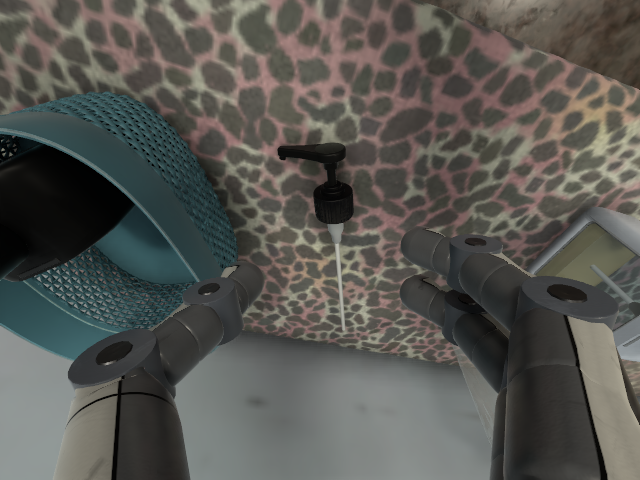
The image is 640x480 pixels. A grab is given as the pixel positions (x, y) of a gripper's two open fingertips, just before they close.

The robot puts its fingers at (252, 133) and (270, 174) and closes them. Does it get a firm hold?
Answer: No

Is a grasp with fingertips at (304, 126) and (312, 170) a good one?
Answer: Yes

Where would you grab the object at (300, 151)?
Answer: [[307, 129], [313, 166]]

